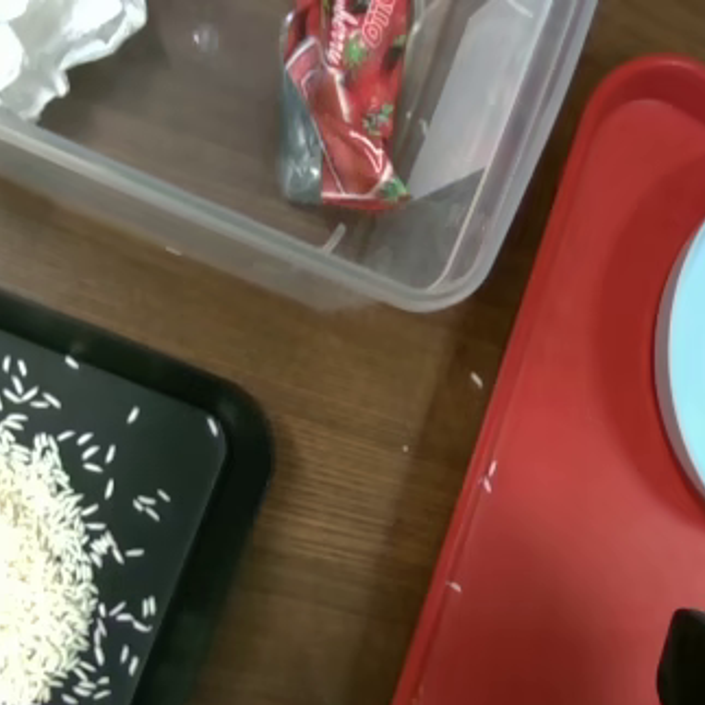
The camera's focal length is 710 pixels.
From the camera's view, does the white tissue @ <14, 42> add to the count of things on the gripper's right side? No.
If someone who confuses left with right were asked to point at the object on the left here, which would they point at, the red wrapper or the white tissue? The red wrapper.
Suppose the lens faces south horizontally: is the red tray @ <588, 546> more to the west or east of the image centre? West.
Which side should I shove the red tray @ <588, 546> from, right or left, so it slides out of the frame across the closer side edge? Left.
